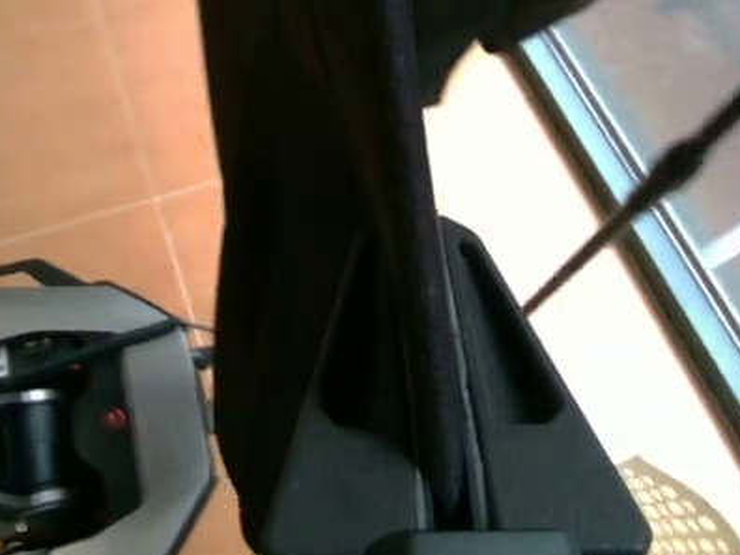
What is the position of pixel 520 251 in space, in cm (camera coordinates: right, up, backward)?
(32.2, 5.6, -129.3)

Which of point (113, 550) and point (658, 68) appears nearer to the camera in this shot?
point (113, 550)

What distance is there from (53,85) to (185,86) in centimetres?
28.8

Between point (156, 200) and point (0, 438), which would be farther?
point (156, 200)

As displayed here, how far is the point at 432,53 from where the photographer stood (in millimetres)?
656

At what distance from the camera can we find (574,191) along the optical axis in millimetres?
1358

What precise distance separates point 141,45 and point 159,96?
15.1 centimetres

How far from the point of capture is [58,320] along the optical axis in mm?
925

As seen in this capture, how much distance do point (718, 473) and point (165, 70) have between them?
143.0cm

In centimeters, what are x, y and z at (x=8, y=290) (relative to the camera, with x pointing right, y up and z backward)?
(-56.3, -2.0, -93.7)

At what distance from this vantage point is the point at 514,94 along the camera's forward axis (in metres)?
1.442

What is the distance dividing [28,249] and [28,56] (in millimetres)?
474

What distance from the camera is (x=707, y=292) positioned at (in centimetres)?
127.3

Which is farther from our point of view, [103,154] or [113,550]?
[103,154]

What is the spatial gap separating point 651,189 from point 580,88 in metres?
1.028

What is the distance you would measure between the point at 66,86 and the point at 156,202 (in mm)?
360

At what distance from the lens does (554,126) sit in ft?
4.646

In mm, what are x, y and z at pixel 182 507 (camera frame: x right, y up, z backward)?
(-261, -320, -847)

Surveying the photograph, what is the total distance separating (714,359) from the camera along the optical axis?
1.215 m

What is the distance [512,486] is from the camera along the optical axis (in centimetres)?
8.2

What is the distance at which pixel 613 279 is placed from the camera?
1290 mm
